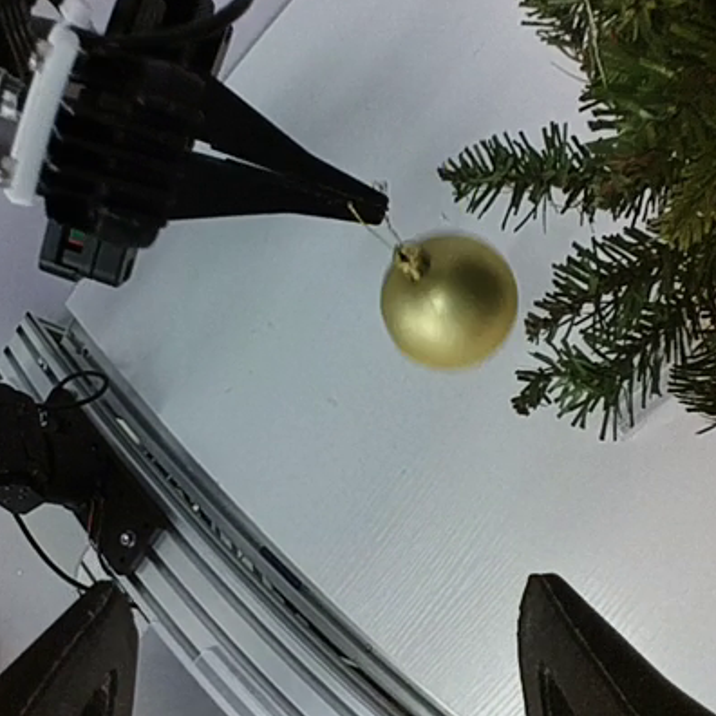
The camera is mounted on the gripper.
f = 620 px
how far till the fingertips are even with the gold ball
14.6cm

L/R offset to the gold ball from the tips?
4.7cm to the right

